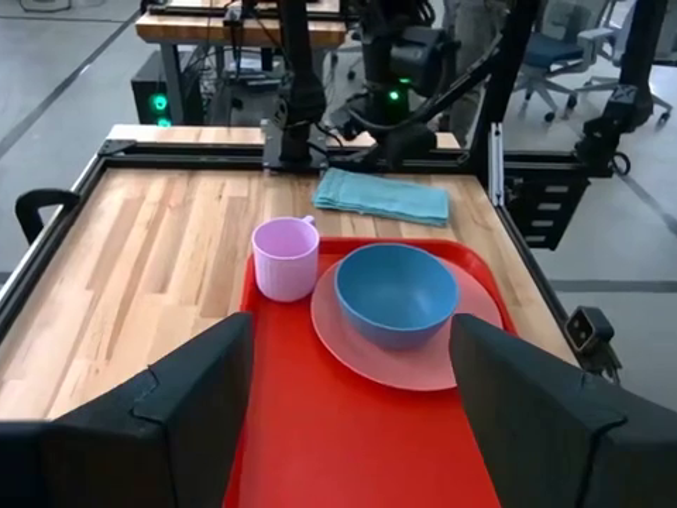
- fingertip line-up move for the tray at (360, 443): Right by 0.034 m; down by 0.289 m.
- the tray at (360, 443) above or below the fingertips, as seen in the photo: Below.
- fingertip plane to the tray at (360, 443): 0.285 m.
